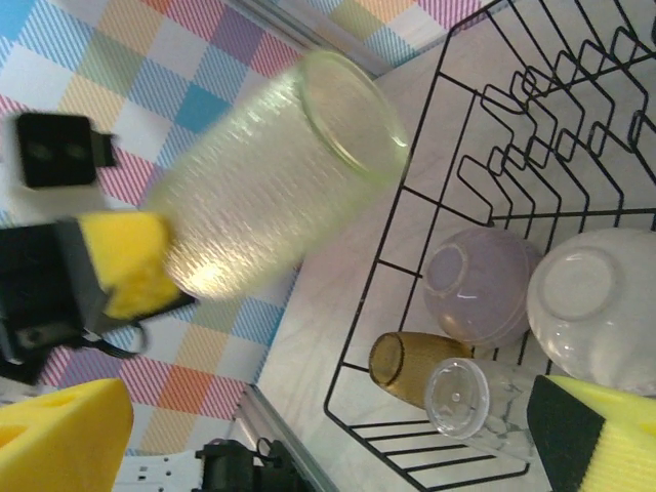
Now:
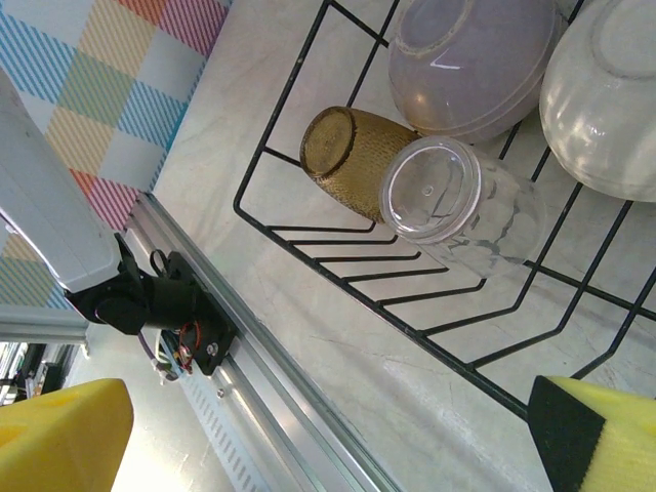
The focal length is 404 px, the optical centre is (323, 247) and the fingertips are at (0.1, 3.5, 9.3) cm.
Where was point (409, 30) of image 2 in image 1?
[432, 279]
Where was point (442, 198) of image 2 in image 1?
[467, 403]
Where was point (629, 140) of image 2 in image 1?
[584, 358]
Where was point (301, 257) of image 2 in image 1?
[374, 452]
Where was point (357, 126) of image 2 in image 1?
[404, 347]
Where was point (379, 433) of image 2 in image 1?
out of view
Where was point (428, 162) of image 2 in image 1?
[453, 376]
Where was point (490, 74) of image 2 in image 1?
[495, 300]
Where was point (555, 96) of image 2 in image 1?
[532, 324]
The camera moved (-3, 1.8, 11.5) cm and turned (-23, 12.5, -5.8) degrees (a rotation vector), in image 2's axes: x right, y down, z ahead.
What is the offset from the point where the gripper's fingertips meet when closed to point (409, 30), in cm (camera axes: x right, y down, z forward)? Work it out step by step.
Match in image 1: (432, 279)
Lens distortion: small
With the camera's turn undone = (432, 279) rotated by (23, -12.5, 5.8) degrees = (348, 120)
Parallax in y = 120 − 30 = 90 px
Pixels from centre = 120 − 247 = -127 px
Depth = (focal length × move down − pixels from centre × move ahead) / parallax = (404 × 1.8 − (-127) × 11.5) / 90 = (727.2 − (-1460.5)) / 90 = 2187.7 / 90 = 24.3 cm
Right of the camera ≈ 5.2 cm
Down from the camera ≈ -13.2 cm
Offset = (right, down, depth) − fingertips = (5.2, -13.2, 24.3) − (0.1, 3.5, 9.3) = (5.1, -16.7, 15.0) cm
Between the fingers? no
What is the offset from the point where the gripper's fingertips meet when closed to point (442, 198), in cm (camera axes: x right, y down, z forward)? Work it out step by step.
Match in image 1: (467, 403)
Lens distortion: small
With the camera's turn undone = (467, 403) rotated by (23, -12.5, 5.8) degrees = (360, 238)
Parallax in x = 360 − 442 = -82 px
Pixels from centre = 360 − 323 = 37 px
Depth = (focal length × move right − pixels from centre × move ahead) / parallax = (404 × (-3) − 37 × 11.5) / (-82) = (-1212 − 425.5) / (-82) = -1637.5 / (-82) = 20.0 cm
Right of the camera = (x − centre x) × depth / focal length = (442 − 323) × 20.0 / 404 = 5.9 cm
Down from the camera = (y − centre y) × depth / focal length = (198 − 247) × 20.0 / 404 = -2.4 cm
Offset = (right, down, depth) − fingertips = (5.9, -2.4, 20.0) − (0.1, 3.5, 9.3) = (5.8, -5.9, 10.7) cm
Between the fingers? no
